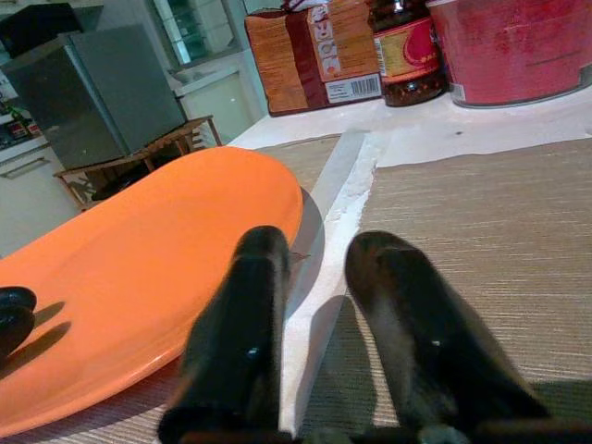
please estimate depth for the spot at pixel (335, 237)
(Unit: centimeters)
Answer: 18.6 cm
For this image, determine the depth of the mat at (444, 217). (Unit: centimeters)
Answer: 17.1 cm
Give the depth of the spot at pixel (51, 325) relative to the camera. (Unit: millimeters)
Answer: 199 mm
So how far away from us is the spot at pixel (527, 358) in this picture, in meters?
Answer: 0.101 m
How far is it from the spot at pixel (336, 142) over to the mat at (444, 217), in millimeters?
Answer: 167 mm
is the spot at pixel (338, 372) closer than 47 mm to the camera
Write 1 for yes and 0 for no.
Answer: 0
